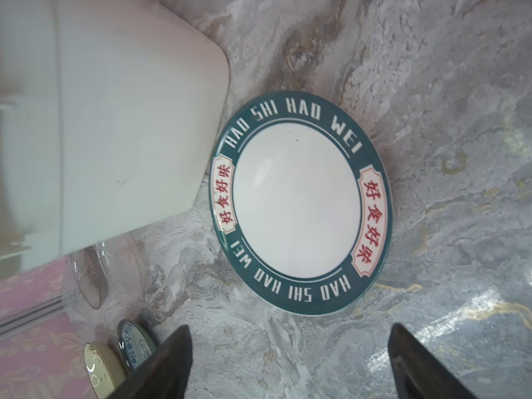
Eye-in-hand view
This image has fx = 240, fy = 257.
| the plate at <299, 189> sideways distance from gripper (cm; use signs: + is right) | +1 |
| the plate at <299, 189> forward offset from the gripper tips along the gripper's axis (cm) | 13 |
